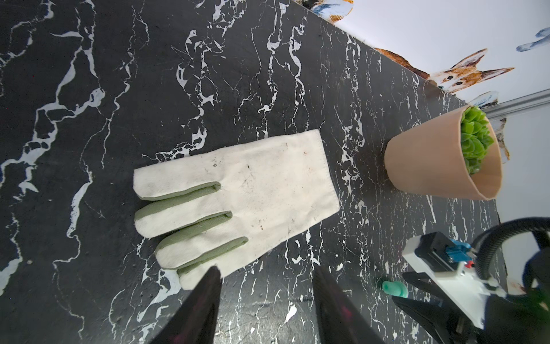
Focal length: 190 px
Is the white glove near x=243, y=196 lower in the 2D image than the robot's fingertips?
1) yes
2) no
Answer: 2)
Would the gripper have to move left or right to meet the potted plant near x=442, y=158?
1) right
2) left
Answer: 1)
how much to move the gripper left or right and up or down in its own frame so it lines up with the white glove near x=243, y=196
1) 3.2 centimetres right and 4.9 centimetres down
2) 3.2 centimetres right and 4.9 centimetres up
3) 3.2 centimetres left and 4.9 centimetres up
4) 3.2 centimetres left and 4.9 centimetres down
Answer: 4)
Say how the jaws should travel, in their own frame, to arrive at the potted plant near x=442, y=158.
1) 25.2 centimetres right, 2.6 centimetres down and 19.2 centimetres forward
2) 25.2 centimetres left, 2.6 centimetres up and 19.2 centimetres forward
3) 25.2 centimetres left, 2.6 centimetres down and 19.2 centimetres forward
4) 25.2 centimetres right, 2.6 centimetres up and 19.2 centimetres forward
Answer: 1)
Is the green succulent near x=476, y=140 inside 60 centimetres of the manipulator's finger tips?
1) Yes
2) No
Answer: 1)
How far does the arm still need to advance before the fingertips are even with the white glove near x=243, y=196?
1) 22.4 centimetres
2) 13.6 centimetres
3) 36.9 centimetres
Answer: 2)
